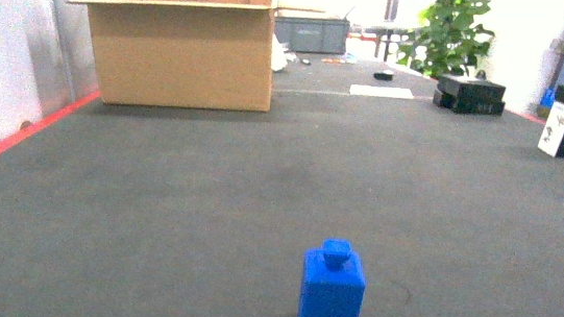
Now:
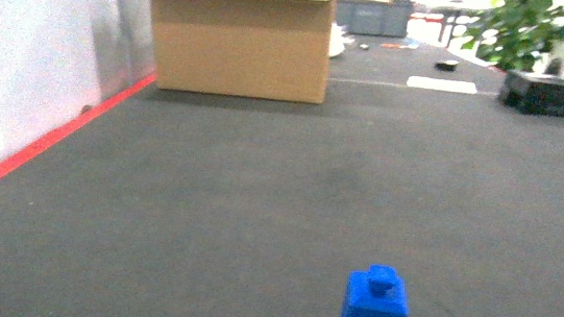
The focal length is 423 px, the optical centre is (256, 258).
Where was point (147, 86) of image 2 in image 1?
[91, 101]
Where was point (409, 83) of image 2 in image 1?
[351, 91]
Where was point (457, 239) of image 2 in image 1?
[408, 223]
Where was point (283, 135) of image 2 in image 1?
[231, 140]
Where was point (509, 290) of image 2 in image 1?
[461, 265]
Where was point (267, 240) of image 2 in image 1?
[220, 236]
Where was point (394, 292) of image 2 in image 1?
[350, 265]
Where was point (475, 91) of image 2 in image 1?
[412, 96]
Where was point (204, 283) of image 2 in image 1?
[157, 280]
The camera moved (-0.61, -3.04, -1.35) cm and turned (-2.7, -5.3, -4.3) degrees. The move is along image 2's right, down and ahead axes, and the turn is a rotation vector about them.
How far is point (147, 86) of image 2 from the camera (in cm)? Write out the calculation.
In image 1: (91, 101)
Lens distortion: small
With the camera's turn undone = (91, 101) rotated by (2.7, 5.3, 4.3) degrees = (145, 73)
Parallax in y = 73 − 86 = -13 px
Pixels from centre = 73 − 258 = -185 px
Depth = (focal length × move down − pixels from centre × move ahead) / parallax = (423 × (-3.04) − (-185) × (-1.35)) / (-13) = (-1285.92 − 249.75) / (-13) = -1535.67 / (-13) = 118.1 cm
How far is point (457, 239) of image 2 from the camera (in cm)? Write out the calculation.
In image 1: (408, 223)
Lens distortion: small
With the camera's turn undone = (408, 223) rotated by (2.7, 5.3, 4.3) degrees = (458, 215)
Parallax in y = 215 − 239 = -24 px
Pixels from centre = 215 − 258 = -43 px
Depth = (focal length × move down − pixels from centre × move ahead) / parallax = (423 × (-3.04) − (-43) × (-1.35)) / (-24) = (-1285.92 − 58.05) / (-24) = -1343.97 / (-24) = 56.0 cm
